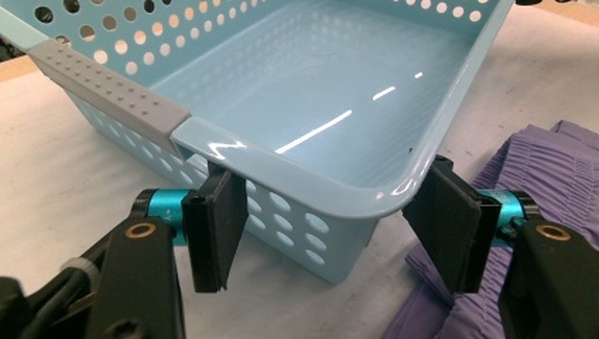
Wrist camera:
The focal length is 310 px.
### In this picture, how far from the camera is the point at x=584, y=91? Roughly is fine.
25 centimetres

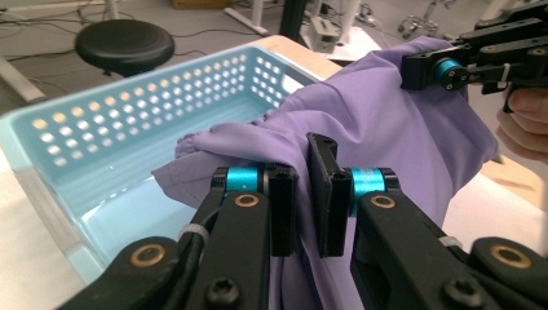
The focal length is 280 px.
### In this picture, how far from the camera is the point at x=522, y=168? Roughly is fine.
47 centimetres

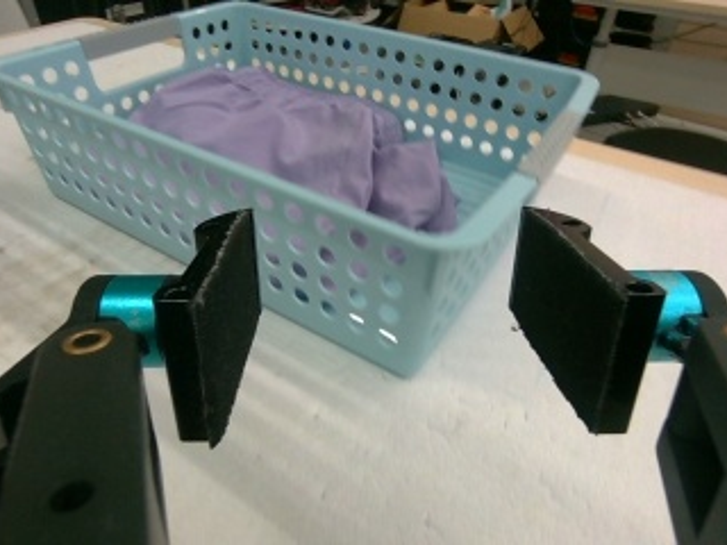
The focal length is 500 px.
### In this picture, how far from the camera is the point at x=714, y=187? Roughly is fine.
41 centimetres

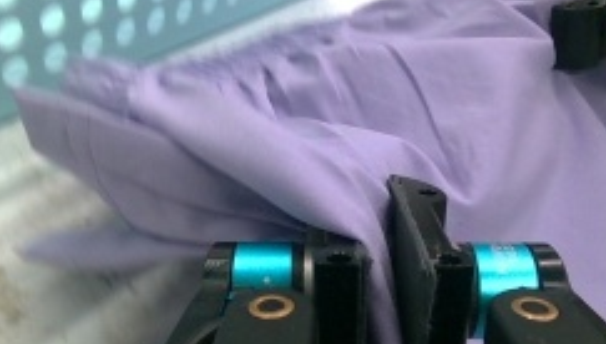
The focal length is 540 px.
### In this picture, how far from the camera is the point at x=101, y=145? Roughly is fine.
12 centimetres

